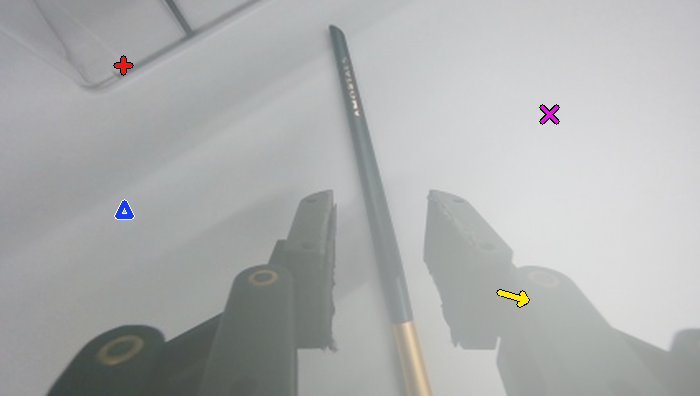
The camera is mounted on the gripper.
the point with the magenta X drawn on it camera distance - 139 mm
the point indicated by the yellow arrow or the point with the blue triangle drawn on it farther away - the point with the blue triangle drawn on it
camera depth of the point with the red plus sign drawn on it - 127 mm
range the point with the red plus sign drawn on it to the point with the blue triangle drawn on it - 52 mm
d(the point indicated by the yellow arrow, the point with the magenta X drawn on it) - 103 mm
